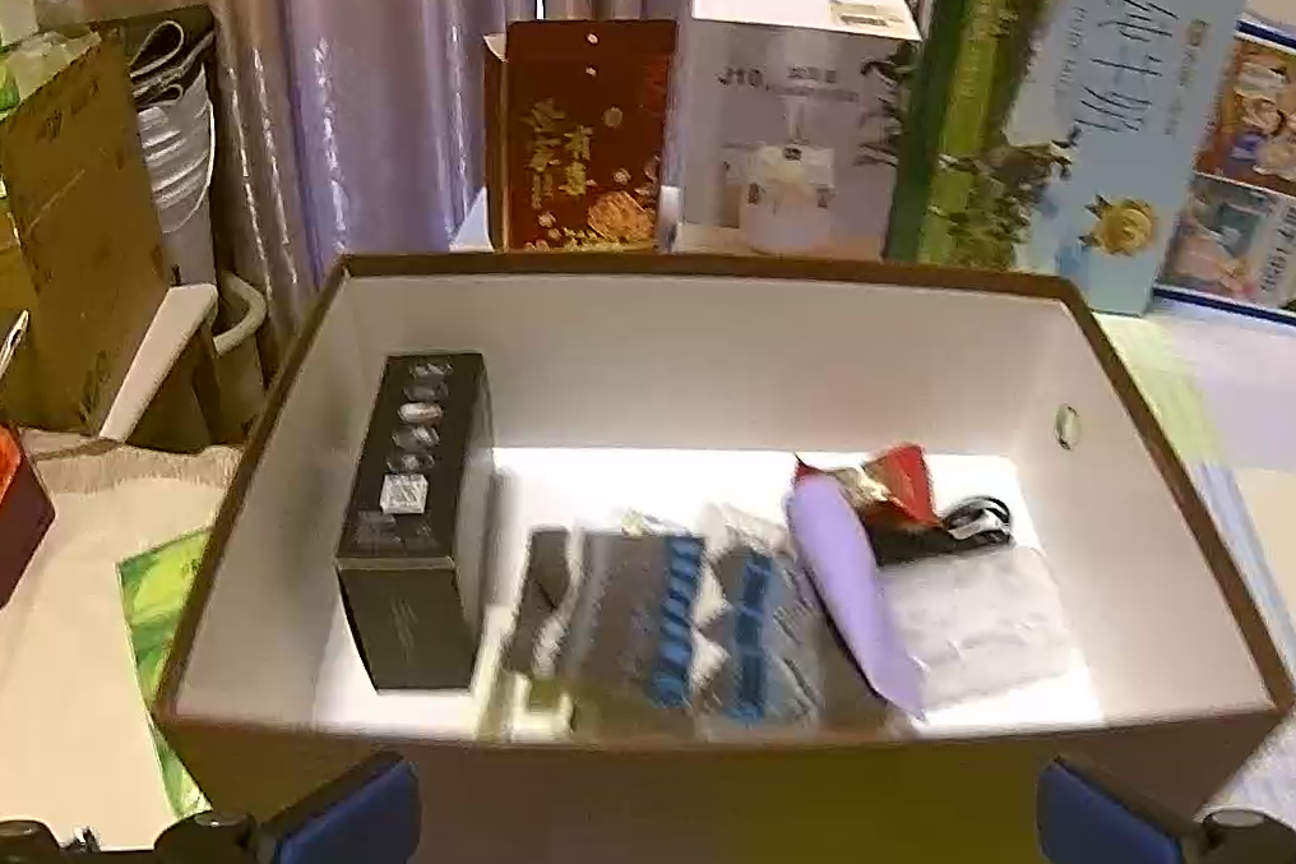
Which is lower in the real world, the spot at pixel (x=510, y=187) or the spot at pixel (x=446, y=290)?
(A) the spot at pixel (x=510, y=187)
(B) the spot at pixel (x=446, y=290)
(A)

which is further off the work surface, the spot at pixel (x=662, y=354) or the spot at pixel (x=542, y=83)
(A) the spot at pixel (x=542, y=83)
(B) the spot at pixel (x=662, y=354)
(A)

